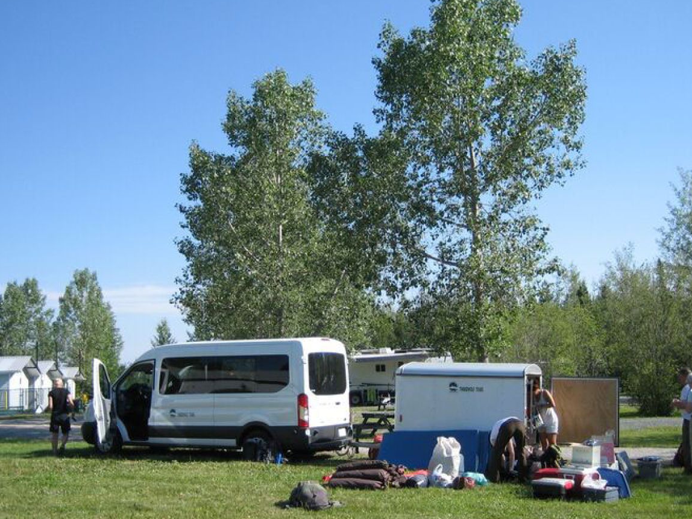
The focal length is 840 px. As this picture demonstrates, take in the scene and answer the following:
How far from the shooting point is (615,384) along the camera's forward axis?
18.2 metres

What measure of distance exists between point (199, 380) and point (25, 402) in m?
37.3

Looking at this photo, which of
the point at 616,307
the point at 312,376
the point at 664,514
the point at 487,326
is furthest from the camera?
the point at 616,307

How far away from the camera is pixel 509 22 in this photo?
25.0 m

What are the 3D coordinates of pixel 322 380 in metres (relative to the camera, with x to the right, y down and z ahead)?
(-0.46, 2.33, 16.09)

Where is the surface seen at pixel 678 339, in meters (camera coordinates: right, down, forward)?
(12.61, 3.04, 31.64)

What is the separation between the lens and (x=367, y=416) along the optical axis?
2118 cm

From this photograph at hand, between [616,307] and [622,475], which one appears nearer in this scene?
[622,475]

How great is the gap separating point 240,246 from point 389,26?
11.7 meters

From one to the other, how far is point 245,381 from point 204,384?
0.97 meters

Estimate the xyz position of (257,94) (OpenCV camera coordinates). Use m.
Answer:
(-3.63, -6.74, 34.31)

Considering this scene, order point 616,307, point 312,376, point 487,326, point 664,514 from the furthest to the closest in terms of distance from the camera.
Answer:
1. point 616,307
2. point 487,326
3. point 312,376
4. point 664,514

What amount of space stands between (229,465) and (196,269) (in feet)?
72.1

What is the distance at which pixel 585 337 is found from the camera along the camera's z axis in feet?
122

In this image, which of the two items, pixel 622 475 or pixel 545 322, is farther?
pixel 545 322

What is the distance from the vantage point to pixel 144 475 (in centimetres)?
1345

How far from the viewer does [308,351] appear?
52.2 feet

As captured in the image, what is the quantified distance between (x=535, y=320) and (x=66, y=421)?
22.4 m

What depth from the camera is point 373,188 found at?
2588cm

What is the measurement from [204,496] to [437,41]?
1681 centimetres

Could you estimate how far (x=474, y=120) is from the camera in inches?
949

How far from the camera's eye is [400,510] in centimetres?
1003

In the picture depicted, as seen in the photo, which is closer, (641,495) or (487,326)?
(641,495)
